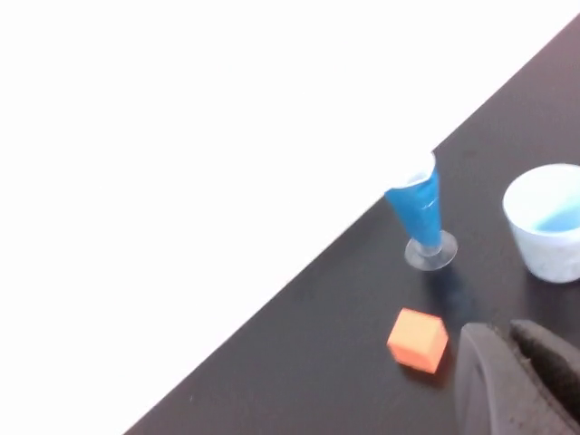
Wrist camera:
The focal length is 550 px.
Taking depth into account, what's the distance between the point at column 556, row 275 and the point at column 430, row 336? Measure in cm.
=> 13.3 cm
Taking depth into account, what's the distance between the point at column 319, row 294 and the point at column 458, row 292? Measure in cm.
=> 15.1 cm
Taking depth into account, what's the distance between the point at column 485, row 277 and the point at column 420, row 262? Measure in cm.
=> 7.0 cm
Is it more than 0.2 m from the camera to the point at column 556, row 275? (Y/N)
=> Y
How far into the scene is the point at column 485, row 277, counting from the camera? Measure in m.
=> 0.553 m
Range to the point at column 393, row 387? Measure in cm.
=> 50.9 cm
